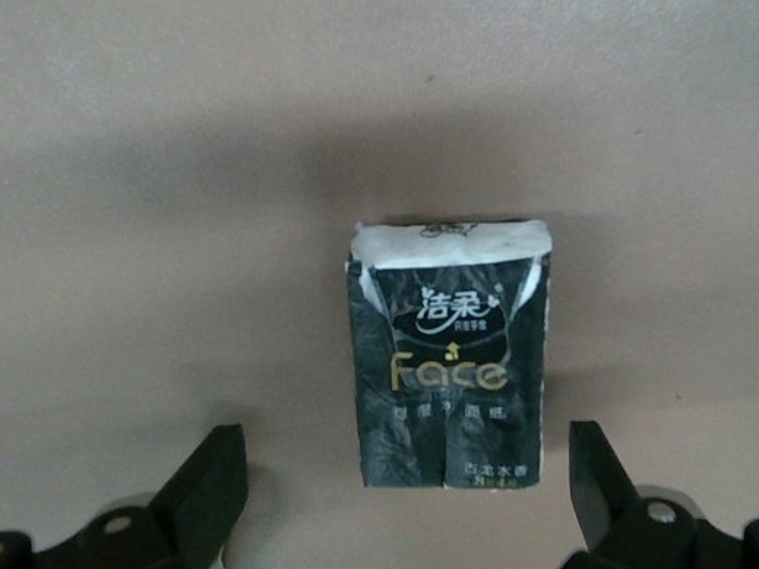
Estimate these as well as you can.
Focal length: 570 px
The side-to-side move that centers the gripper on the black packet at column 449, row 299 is 1.2 cm to the right.
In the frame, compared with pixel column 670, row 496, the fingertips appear higher.
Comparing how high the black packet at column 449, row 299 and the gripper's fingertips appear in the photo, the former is higher.
